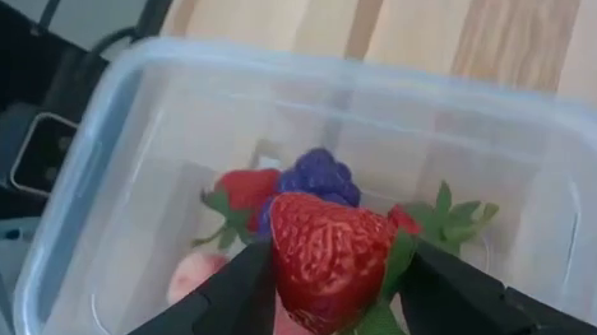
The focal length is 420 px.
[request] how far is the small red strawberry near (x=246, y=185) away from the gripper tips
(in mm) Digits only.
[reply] 82
